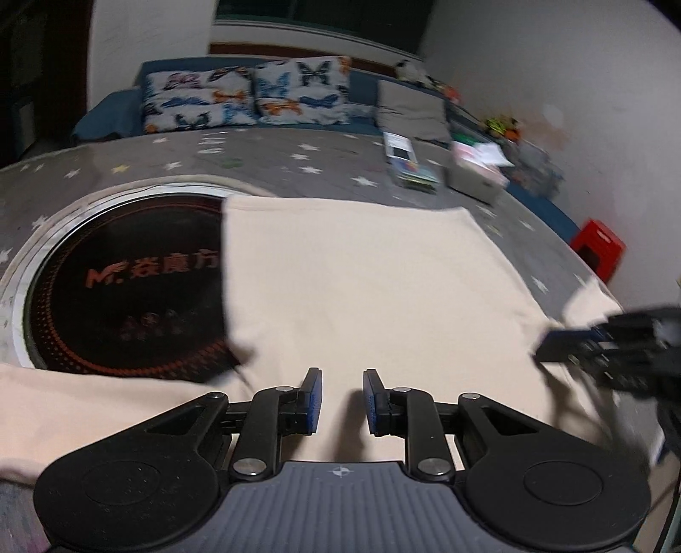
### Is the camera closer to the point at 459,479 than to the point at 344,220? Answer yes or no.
Yes

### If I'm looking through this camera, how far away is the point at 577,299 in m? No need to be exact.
Around 0.31m

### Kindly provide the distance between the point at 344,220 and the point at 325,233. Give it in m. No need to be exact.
Around 0.03m

